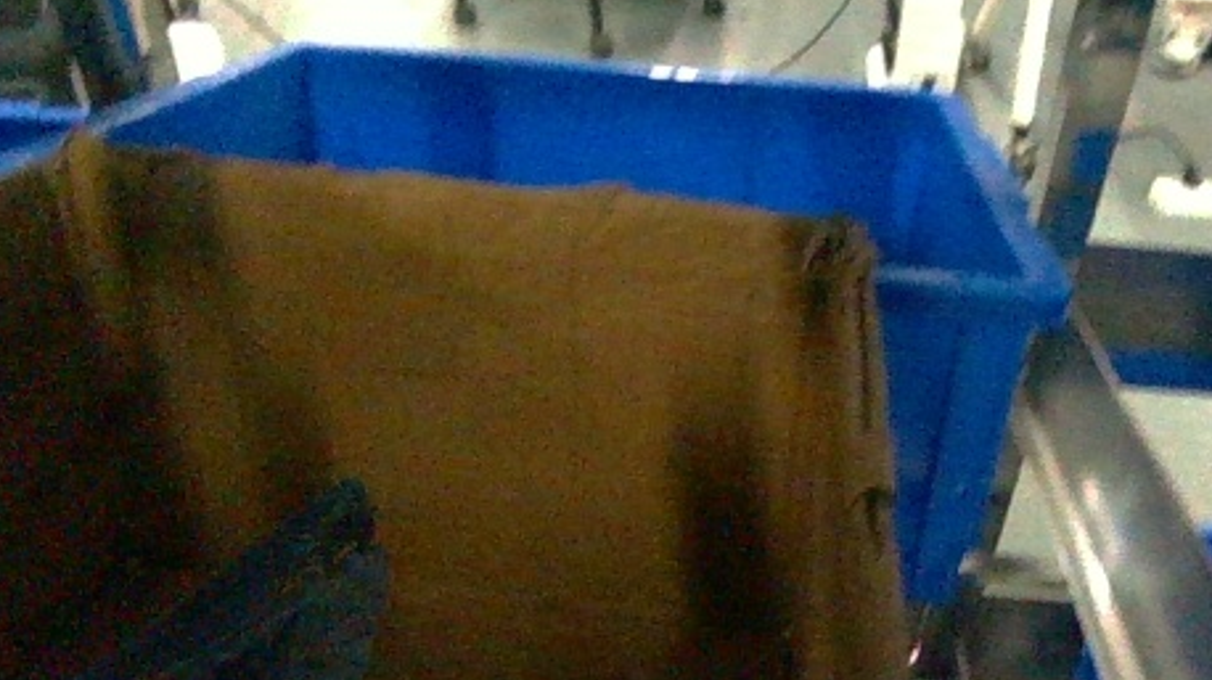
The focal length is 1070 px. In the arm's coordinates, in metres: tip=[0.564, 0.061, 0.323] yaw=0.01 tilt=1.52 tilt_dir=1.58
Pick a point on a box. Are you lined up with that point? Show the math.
Box: pixel (525, 422)
Spot straight below the gripper: below the image
Error right in the image ≈ -0.087 m
Error up in the image ≈ 0.236 m
Image right, in the arm's axes = (cos(yaw), sin(yaw)) = (cos(0.01), sin(0.01)) = (1.000, 0.010)
Image up, in the arm's axes = (-sin(yaw), cos(yaw)) = (-0.010, 1.000)
Move = error right · image right + error up · image up = -0.087 · (1.000, 0.010) + 0.236 · (-0.010, 1.000) = (-0.089, 0.235) m
Goal = tip + move = (0.564, 0.061) + (-0.089, 0.235) = (0.475, 0.296) m
Distance to move = √((-0.089)² + 0.235²) = 0.251 m
Lined up (within 0.02 m)? 0.251 ≥ 0.02, so no
